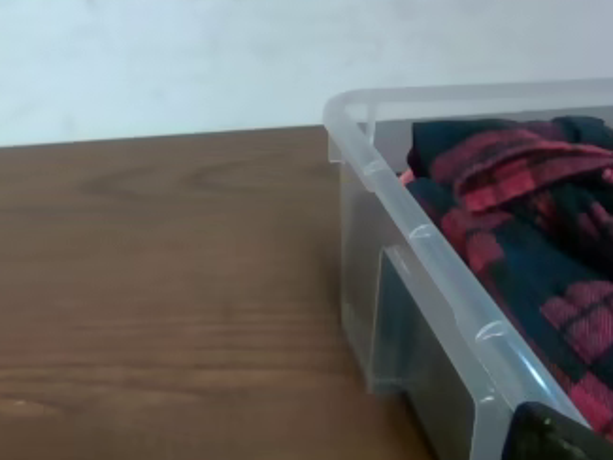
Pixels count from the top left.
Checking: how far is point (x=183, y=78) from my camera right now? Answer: 22.9in.
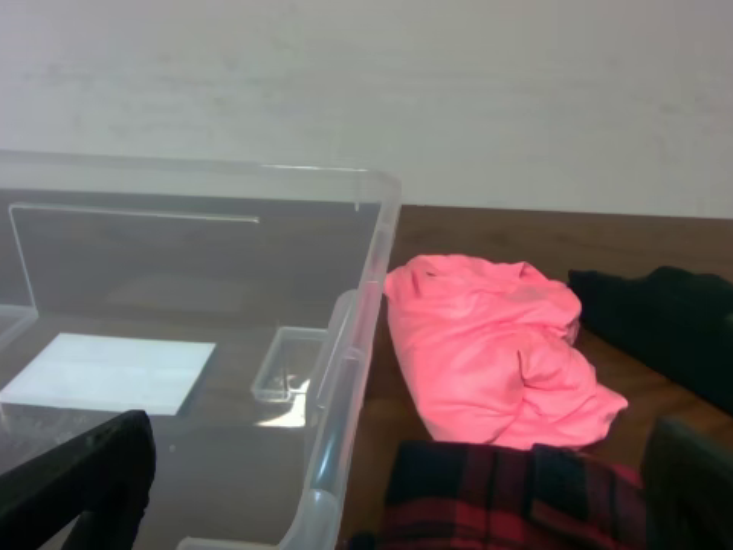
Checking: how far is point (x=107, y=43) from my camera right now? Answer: 21.4in.
